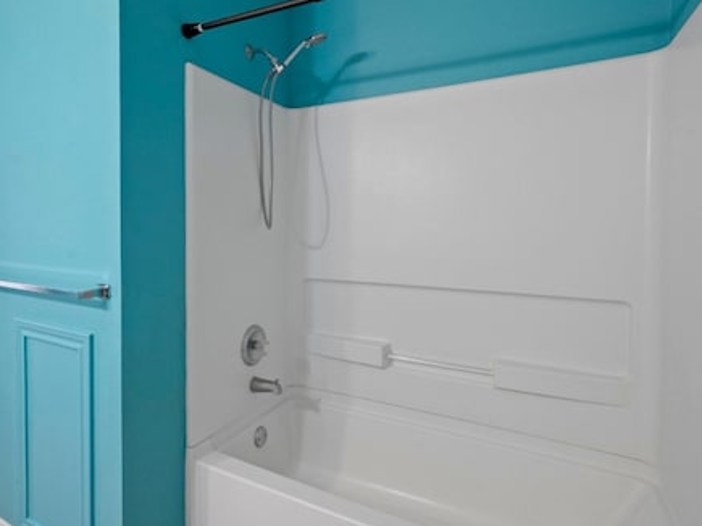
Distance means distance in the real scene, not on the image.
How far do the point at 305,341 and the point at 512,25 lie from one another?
1572 mm

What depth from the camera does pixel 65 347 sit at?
1338 millimetres

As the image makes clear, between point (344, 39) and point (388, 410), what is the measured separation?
65.8 inches

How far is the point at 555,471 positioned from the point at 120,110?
192cm

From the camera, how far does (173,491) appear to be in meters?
1.46

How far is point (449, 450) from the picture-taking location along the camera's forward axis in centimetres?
185

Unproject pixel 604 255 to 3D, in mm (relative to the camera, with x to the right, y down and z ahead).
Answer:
(859, -31, 1630)

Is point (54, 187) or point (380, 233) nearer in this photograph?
point (54, 187)

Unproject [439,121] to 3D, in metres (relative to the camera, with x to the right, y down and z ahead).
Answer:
(0.35, -0.58, 1.79)

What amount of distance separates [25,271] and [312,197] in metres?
1.20

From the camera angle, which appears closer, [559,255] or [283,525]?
[283,525]

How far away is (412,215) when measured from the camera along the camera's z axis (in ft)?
6.11

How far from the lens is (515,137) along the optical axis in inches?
66.9

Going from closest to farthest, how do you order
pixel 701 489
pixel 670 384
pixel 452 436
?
1. pixel 701 489
2. pixel 670 384
3. pixel 452 436

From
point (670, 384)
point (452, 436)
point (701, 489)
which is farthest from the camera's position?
point (452, 436)

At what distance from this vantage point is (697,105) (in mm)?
1273

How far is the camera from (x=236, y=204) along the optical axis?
1.71 metres

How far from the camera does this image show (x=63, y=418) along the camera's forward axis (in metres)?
1.36

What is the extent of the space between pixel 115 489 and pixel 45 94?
4.28 feet

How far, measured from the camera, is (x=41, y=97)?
1.33 meters

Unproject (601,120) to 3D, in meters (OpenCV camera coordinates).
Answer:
(0.85, -0.50, 1.60)

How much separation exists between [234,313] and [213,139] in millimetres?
697
